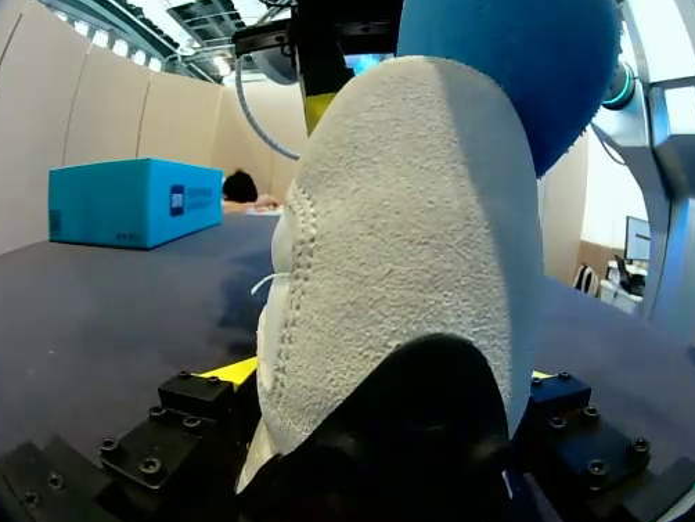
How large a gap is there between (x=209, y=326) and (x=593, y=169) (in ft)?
11.32

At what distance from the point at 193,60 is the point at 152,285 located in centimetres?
563.8

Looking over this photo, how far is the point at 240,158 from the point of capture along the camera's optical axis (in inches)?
95.83

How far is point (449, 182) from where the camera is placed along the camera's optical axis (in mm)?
44

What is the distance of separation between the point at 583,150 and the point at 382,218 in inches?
133.83

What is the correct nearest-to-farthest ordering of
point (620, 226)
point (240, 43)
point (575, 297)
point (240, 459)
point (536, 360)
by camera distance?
point (240, 459) → point (240, 43) → point (536, 360) → point (575, 297) → point (620, 226)

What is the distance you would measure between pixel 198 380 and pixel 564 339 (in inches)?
9.93

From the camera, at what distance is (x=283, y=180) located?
7.877 ft

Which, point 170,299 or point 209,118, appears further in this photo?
point 209,118

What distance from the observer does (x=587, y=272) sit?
2.08m

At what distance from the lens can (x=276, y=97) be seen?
2274 millimetres

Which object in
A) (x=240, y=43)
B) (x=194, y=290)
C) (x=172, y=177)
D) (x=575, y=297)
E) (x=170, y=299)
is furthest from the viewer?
(x=172, y=177)

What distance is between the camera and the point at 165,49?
325.8 centimetres

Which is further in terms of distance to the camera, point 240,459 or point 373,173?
point 240,459

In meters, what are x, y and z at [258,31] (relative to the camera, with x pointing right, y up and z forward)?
(-0.048, 0.112, 0.107)

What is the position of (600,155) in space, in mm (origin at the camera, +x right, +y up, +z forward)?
(2595, 1083, 2040)

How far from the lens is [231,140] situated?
7.944 feet

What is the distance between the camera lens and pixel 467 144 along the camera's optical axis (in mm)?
44

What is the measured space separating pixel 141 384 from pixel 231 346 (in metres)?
0.07

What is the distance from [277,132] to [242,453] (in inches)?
102.76

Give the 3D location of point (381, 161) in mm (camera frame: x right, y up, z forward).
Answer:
(5, 16, 46)

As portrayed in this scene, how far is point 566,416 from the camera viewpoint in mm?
53

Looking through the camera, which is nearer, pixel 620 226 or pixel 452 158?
pixel 452 158
